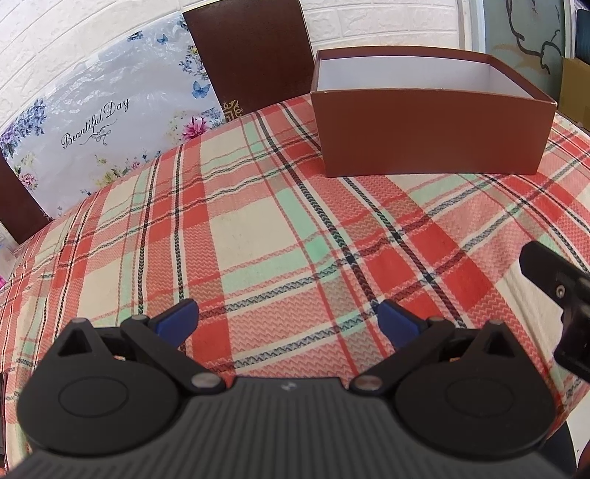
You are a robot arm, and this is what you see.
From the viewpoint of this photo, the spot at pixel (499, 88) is 26.5 centimeters away.
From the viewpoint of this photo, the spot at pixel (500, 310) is 14.6 centimeters away.
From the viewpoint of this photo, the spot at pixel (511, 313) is 14.0 centimeters away.
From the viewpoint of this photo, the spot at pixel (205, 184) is 34.5 centimeters away.
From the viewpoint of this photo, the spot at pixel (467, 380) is 5.3 centimeters away.
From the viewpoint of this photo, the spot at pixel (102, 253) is 30.9 centimeters away.
